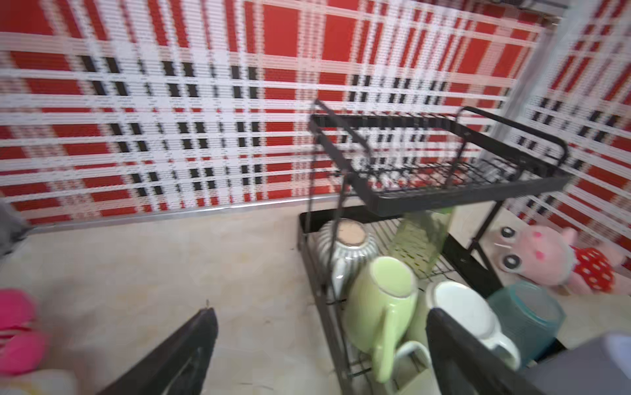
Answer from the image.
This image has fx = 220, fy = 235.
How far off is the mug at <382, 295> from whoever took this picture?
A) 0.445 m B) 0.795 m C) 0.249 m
C
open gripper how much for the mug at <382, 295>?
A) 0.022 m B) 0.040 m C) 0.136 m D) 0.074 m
D
